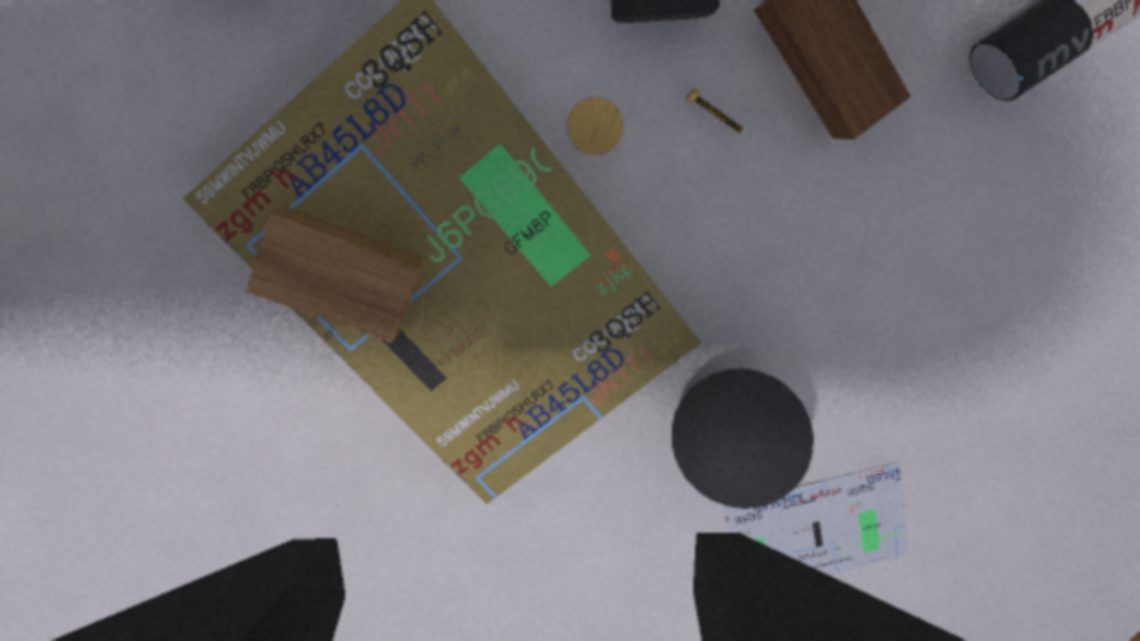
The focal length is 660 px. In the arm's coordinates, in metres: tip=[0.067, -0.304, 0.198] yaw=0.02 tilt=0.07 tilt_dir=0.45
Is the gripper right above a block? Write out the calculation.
Block: pixel (333, 273)
Spot straight below the gripper: (521, 319)
Offset right in the picture ≈ -0.066 m
Offset up in the picture ≈ 0.025 m
Picture right, in the arm's axes = (cos(yaw), sin(yaw)) = (cos(0.02), sin(0.02)) = (1.000, 0.020)
Picture up, in the arm's axes = (-sin(yaw), cos(yaw)) = (-0.020, 1.000)
Move = offset right · picture right + offset up · picture up = -0.066 · (1.000, 0.020) + 0.025 · (-0.020, 1.000) = (-0.067, 0.024) m
Goal = tip + move = (0.067, -0.304) + (-0.067, 0.024) = (0.000, -0.280) m
Length of the move = √((-0.067)² + 0.024²) = 0.071 m
Lined up (within 0.02 m)? 0.071 ≥ 0.02, so no
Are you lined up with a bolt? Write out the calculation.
Bolt: pixel (711, 109)
Spot straight below the gripper: (521, 319)
Offset right in the picture ≈ 0.077 m
Offset up in the picture ≈ 0.080 m
Picture right, in the arm's axes = (cos(yaw), sin(yaw)) = (cos(0.02), sin(0.02)) = (1.000, 0.020)
Picture up, in the arm's axes = (-sin(yaw), cos(yaw)) = (-0.020, 1.000)
Move = offset right · picture right + offset up · picture up = 0.077 · (1.000, 0.020) + 0.080 · (-0.020, 1.000) = (0.075, 0.082) m
Goal = tip + move = (0.067, -0.304) + (0.075, 0.082) = (0.142, -0.222) m
Length of the move = √(0.075² + 0.082²) = 0.111 m
Lined up (within 0.02 m)? 0.111 ≥ 0.02, so no
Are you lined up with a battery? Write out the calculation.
Battery: pixel (1044, 41)
Spot straight below the gripper: (521, 319)
Offset right in the picture ≈ 0.191 m
Offset up in the picture ≈ 0.102 m
Picture right, in the arm's axes = (cos(yaw), sin(yaw)) = (cos(0.02), sin(0.02)) = (1.000, 0.020)
Picture up, in the arm's axes = (-sin(yaw), cos(yaw)) = (-0.020, 1.000)
Move = offset right · picture right + offset up · picture up = 0.191 · (1.000, 0.020) + 0.102 · (-0.020, 1.000) = (0.189, 0.106) m
Goal = tip + move = (0.067, -0.304) + (0.189, 0.106) = (0.256, -0.198) m
Length of the move = √(0.189² + 0.106²) = 0.217 m
Lined up (within 0.02 m)? 0.217 ≥ 0.02, so no
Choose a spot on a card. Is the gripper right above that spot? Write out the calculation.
Card: pixel (834, 520)
Spot straight below the gripper: (521, 319)
Offset right in the picture ≈ 0.148 m
Offset up in the picture ≈ -0.110 m
Picture right, in the arm's axes = (cos(yaw), sin(yaw)) = (cos(0.02), sin(0.02)) = (1.000, 0.020)
Picture up, in the arm's axes = (-sin(yaw), cos(yaw)) = (-0.020, 1.000)
Move = offset right · picture right + offset up · picture up = 0.148 · (1.000, 0.020) + (-0.110) · (-0.020, 1.000) = (0.150, -0.107) m
Goal = tip + move = (0.067, -0.304) + (0.150, -0.107) = (0.217, -0.411) m
Length of the move = √(0.150² + (-0.107)²) = 0.184 m
Lined up (within 0.02 m)? 0.184 ≥ 0.02, so no
